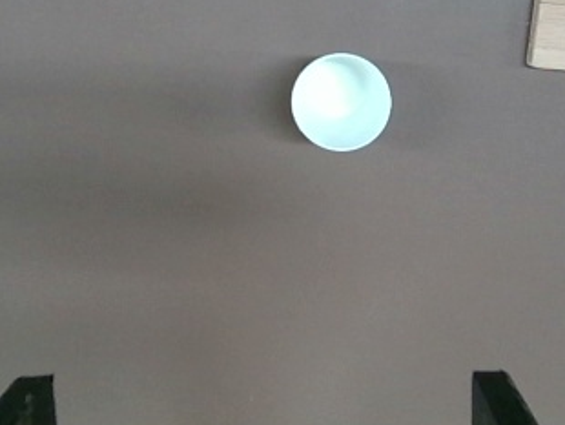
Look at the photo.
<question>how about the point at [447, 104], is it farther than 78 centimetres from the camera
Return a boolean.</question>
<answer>false</answer>
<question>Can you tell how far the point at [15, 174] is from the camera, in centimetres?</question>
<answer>64.7 centimetres</answer>
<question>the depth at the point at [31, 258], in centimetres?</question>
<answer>67.2 centimetres</answer>
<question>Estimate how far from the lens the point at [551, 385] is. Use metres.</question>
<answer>0.698 metres</answer>
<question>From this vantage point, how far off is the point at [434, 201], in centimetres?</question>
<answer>64.4 centimetres</answer>
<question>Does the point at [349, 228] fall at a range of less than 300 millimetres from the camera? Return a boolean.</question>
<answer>false</answer>
